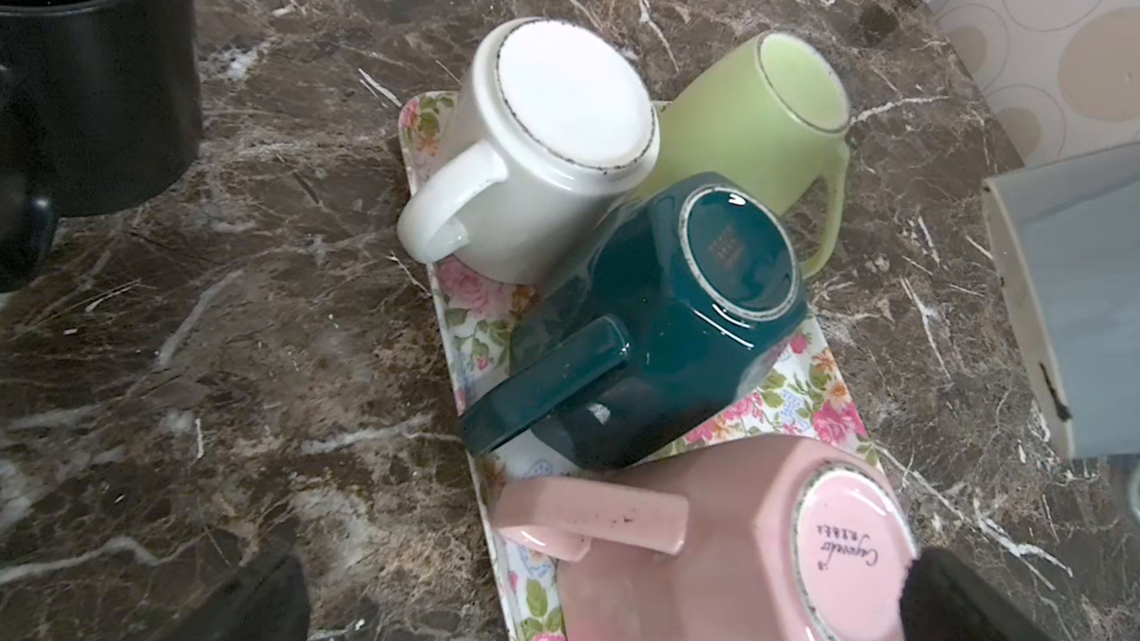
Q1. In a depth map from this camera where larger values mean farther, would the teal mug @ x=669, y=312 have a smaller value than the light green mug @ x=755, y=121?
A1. yes

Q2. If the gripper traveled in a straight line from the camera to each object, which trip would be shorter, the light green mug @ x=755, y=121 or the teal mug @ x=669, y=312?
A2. the teal mug

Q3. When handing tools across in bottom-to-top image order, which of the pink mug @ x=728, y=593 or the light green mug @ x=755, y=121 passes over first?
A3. the pink mug

